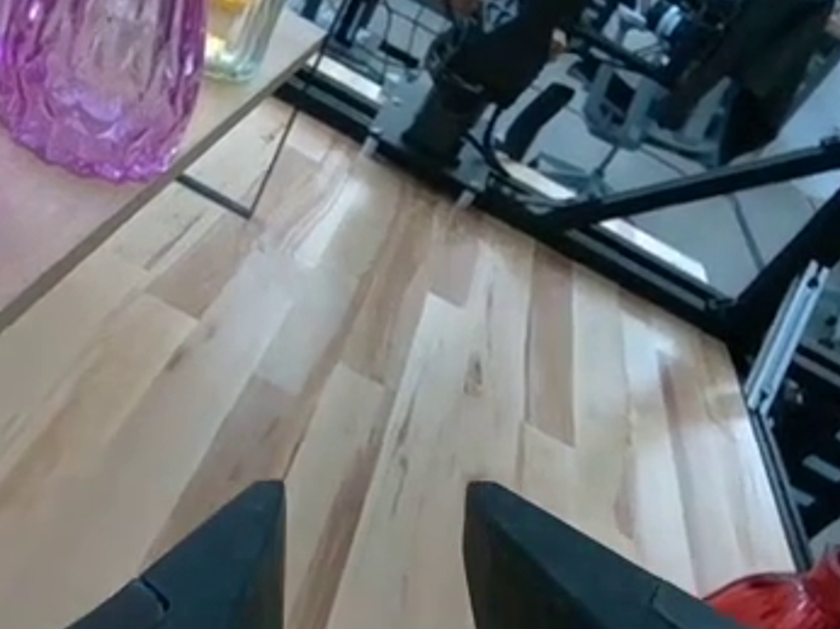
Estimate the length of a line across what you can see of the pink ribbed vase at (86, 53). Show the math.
Real size ≈ 6.5 cm
Opposite edges: (6, 48), (202, 62)
Apparent size = √((202 − 6)² + (62 − 48)²) = 196 px
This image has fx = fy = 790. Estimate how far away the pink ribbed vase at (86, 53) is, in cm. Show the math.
Depth = focal length × real size / apparent size = 790 × 6.5 / 196 = 26.2 cm
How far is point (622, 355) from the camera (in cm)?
68.1
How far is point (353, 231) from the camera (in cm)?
64.2
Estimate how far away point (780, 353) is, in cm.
73.0
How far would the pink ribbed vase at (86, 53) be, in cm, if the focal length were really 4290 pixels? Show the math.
Depth = focal length × real size / apparent size = 4290 × 6.5 / 196 = 142.3 cm
